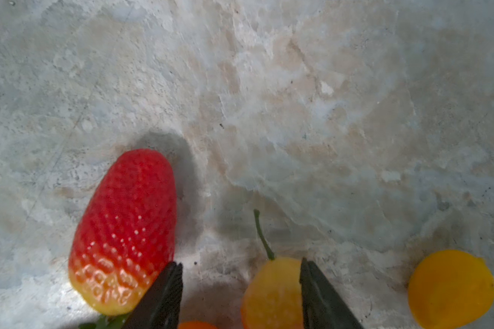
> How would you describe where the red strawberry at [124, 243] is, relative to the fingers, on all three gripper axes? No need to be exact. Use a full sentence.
I can touch the red strawberry at [124, 243] with my fingertips by moving 4 centimeters to the left, 1 centimeter up and 0 centimeters forward.
